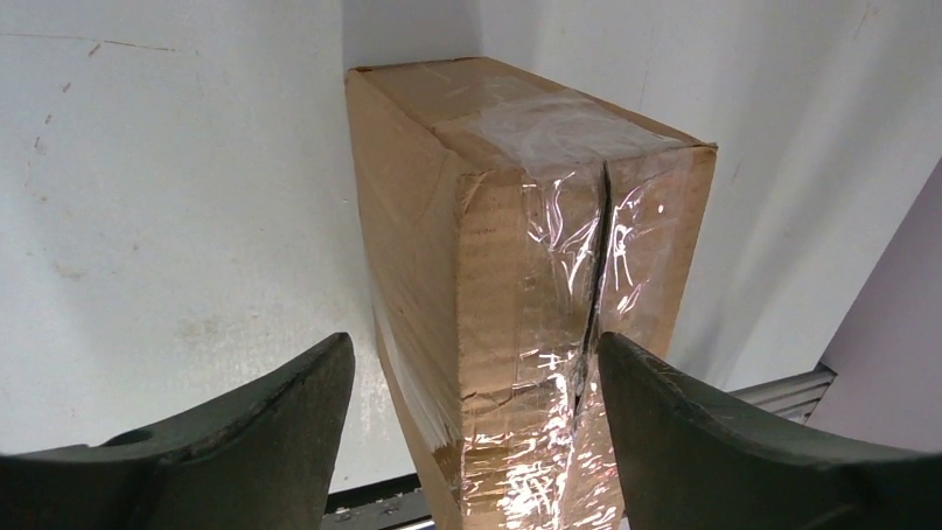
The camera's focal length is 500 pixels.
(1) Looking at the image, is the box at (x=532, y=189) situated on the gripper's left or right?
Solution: Right.
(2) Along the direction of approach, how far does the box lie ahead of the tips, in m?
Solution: 0.014 metres.
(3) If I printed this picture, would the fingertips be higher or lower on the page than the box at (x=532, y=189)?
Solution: Lower.
